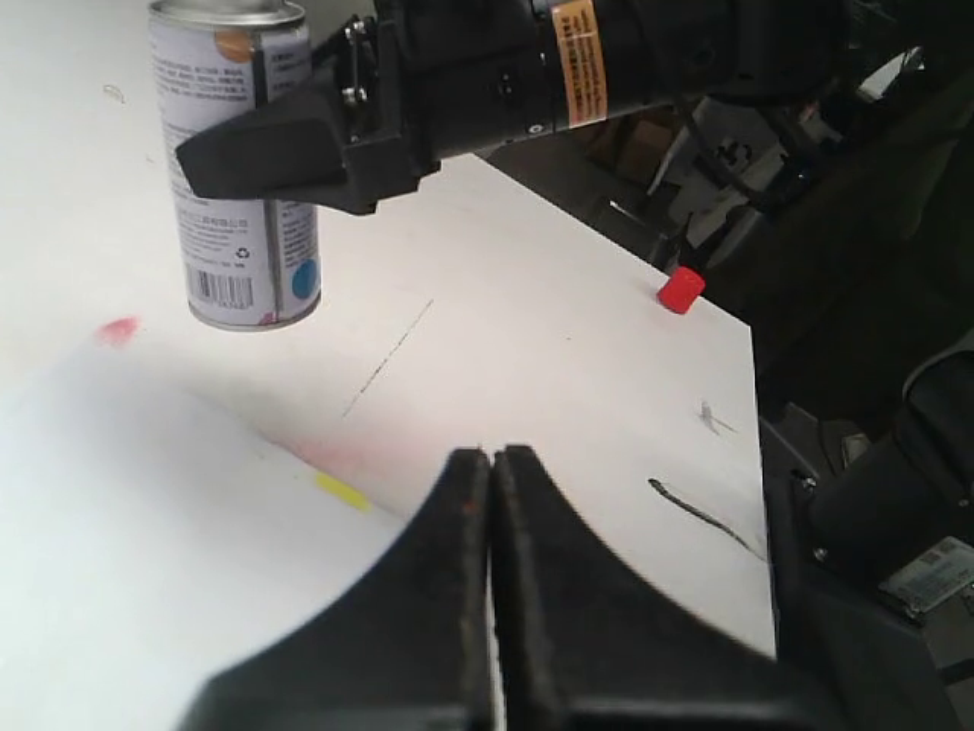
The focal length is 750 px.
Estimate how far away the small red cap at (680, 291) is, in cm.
73.4
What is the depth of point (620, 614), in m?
0.070
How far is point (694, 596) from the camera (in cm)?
46.0
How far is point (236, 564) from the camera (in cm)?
32.8
